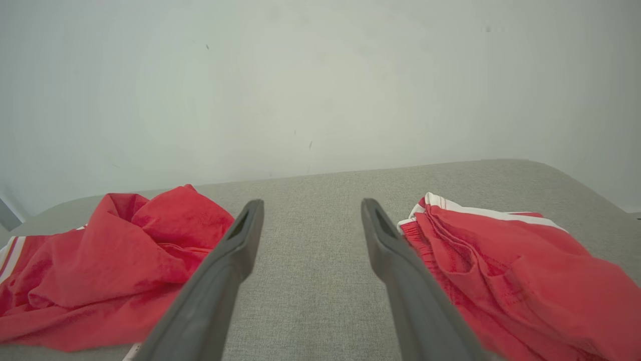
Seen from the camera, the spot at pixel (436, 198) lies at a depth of 25cm.
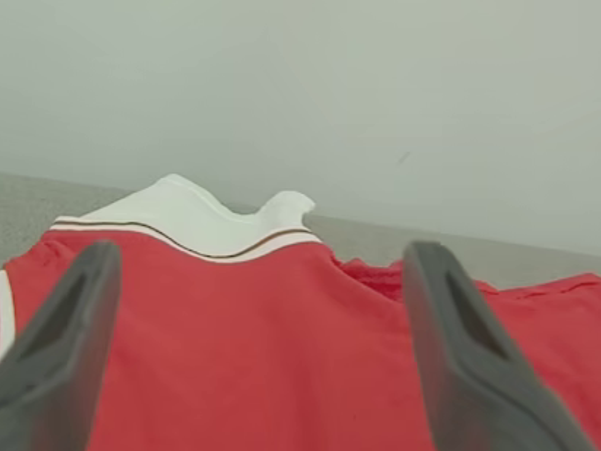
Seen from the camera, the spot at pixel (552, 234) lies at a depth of 77cm.
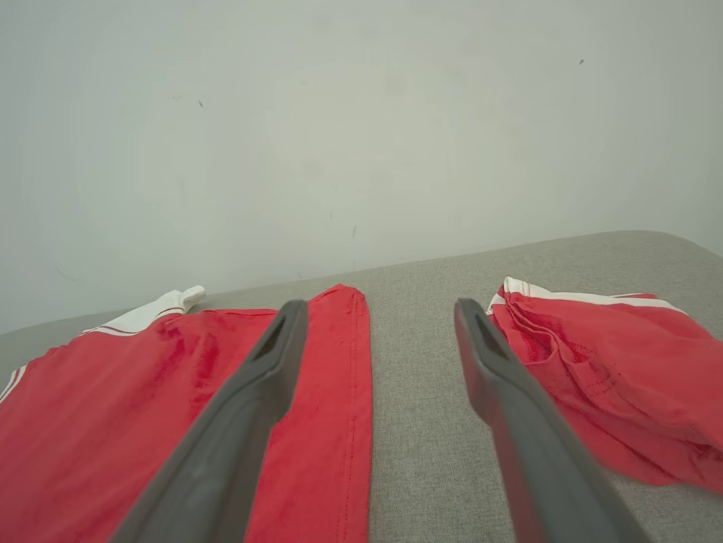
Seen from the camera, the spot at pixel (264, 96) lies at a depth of 55cm.
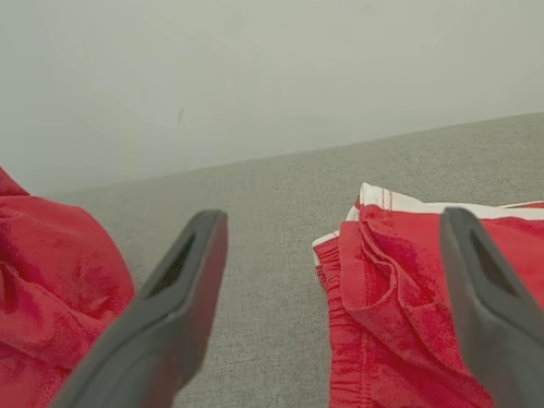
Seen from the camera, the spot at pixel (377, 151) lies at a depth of 45cm.
